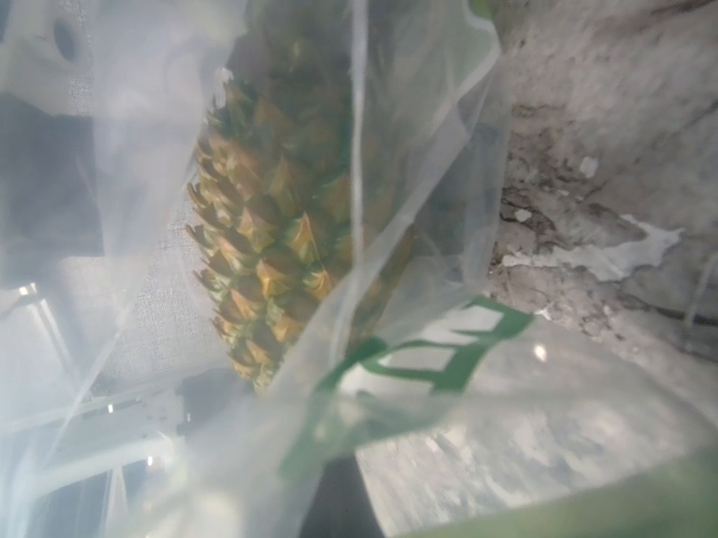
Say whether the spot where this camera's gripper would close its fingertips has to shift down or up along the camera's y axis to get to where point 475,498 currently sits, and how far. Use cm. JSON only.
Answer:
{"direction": "down", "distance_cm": 5.7}

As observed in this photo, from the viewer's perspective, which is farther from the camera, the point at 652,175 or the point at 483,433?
the point at 483,433

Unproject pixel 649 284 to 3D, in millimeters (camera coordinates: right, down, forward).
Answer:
(78, 4, 91)

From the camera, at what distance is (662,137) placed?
3.31 inches

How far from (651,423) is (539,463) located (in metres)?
0.04

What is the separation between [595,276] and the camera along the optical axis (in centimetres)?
10.1

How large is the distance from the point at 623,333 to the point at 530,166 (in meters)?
0.06

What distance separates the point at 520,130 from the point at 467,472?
0.489ft

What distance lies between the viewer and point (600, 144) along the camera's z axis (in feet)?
0.31

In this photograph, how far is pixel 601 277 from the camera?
100 mm

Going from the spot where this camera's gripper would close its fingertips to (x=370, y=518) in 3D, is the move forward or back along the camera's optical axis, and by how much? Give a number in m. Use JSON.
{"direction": "back", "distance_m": 0.036}

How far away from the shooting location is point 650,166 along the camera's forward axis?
87 mm

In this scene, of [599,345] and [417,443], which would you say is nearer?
[599,345]

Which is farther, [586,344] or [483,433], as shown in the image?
[483,433]

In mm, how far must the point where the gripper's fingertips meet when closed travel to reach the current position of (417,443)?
120

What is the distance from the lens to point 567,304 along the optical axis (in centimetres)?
10.9

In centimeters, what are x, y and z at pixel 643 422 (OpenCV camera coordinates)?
(8.0, 4.1, 9.6)

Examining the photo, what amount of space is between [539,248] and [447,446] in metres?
0.11

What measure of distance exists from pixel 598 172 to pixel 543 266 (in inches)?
1.24

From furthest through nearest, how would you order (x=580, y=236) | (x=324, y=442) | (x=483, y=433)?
(x=483, y=433) → (x=580, y=236) → (x=324, y=442)

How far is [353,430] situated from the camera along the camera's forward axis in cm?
8.4

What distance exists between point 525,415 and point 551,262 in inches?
2.26

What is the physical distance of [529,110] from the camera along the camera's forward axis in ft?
0.36

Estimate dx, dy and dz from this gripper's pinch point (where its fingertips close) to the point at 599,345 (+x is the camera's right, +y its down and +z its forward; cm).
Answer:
(8.4, -2.6, 0.7)

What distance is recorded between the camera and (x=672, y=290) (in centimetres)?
8.7

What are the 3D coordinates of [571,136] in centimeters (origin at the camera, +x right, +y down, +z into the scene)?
(6.6, -3.8, 10.1)

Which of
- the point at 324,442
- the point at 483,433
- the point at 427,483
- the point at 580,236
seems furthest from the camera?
the point at 427,483
